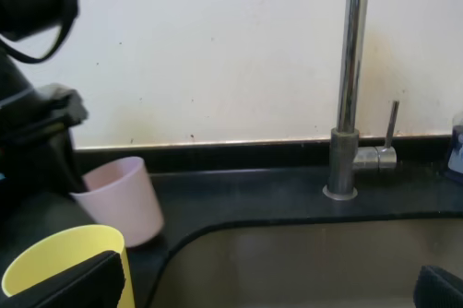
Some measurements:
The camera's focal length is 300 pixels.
State the distance between the gripper fingertips and the faucet at (348, 102). Measure in cm. Digits only. 29.9
How far are you from the pink cup at (119, 200)? Measure from the fingertips. Measure in cm. Digits only. 24.3
